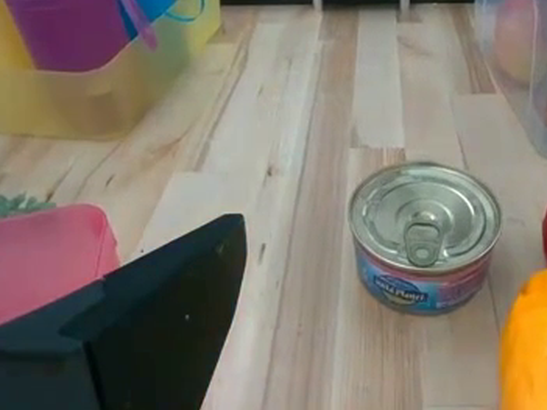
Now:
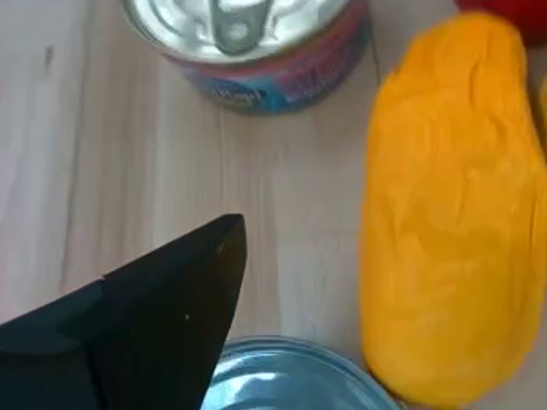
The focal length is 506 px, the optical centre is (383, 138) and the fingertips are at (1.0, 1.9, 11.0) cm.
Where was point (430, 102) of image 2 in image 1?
out of view
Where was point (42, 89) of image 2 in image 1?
[257, 269]
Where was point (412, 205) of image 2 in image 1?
[543, 375]
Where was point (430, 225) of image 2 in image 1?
out of view
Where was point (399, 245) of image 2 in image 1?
[538, 400]
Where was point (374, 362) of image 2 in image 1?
out of view
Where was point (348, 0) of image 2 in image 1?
[489, 248]
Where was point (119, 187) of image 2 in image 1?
[308, 345]
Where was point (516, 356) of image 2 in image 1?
out of view
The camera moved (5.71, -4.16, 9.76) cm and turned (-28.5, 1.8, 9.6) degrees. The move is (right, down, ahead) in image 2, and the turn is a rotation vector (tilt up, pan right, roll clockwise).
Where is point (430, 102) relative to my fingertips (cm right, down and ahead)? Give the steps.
Match in image 1: out of view, so can't triangulate
Depth: about 13.8 cm
Right of the camera = (x - centre x) * depth / focal length = (430 - 383) * 13.8 / 506 = 1.3 cm
Down from the camera = (y - centre y) * depth / focal length = (102 - 138) * 13.8 / 506 = -1.0 cm
From the fingertips = (right, down, depth) - fingertips = (1.3, -1.0, 13.8) - (1.0, 1.9, 11.0) = (0.3, -2.9, 2.8) cm
Between the fingers? no
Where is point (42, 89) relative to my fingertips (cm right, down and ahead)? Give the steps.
Match in image 1: (257, 269)
Lens distortion: small
With the camera's turn undone = (257, 269) rotated by (28.5, -1.8, -9.6) degrees = (244, 34)
Disparity in x = 244 - 42 = 202 px
Pixels from centre = 244 - 383 = -139 px
Depth = (focal length * move right - pixels from centre * move ahead) / disparity = (506 * 5.71 - (-139) * 9.76) / 202 = (2889.26 - (-1356.64)) / 202 = 4245.9 / 202 = 21.0 cm
Right of the camera: about -14.3 cm
Down from the camera: about -2.1 cm
From the fingertips = (right, down, depth) - fingertips = (-14.3, -2.1, 21.0) - (1.0, 1.9, 11.0) = (-15.3, -4.0, 10.0) cm
Between the fingers? no
